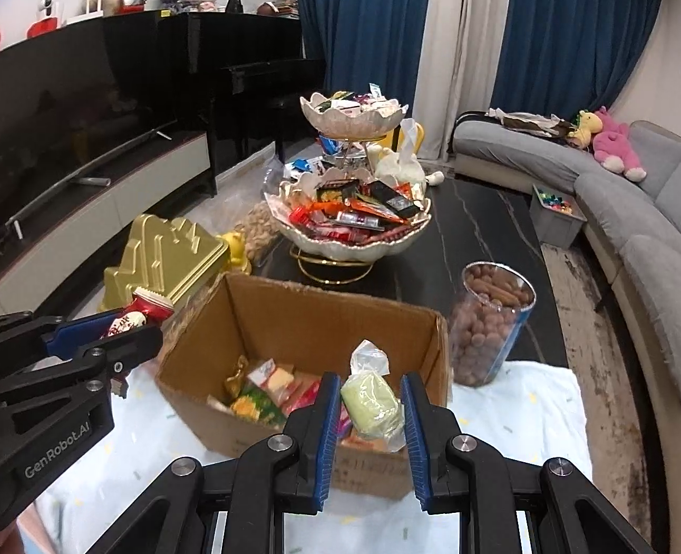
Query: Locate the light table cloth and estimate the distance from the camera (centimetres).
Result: 514,405, 36 cm
